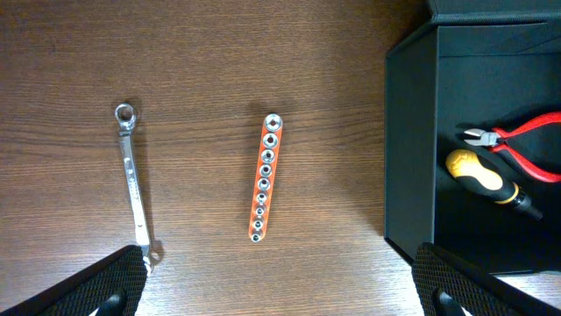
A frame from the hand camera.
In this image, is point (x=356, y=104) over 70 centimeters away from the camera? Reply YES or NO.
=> NO
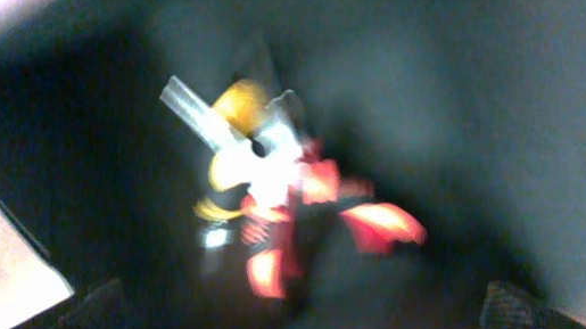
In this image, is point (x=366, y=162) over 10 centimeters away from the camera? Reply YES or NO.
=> YES
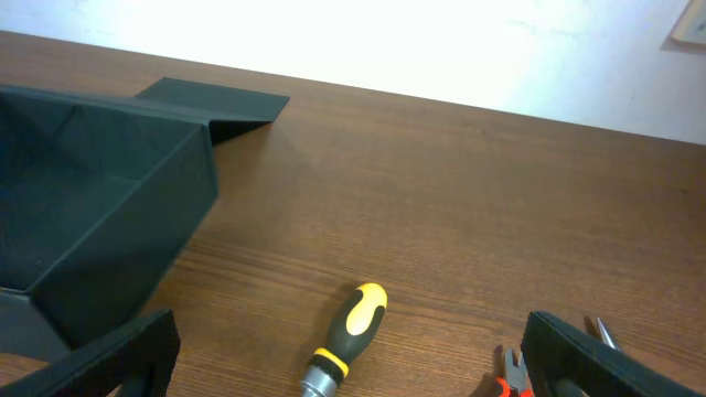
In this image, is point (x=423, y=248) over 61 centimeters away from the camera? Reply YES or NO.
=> NO
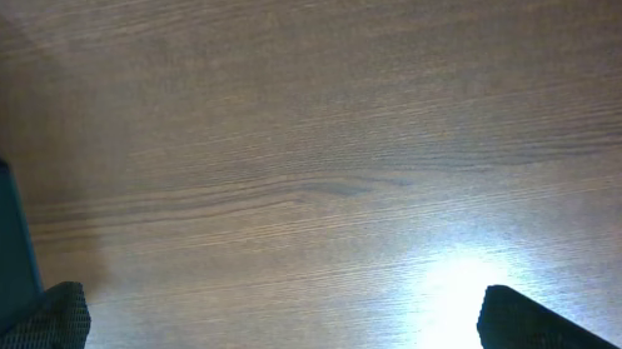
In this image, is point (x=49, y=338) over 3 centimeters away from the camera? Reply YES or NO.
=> YES
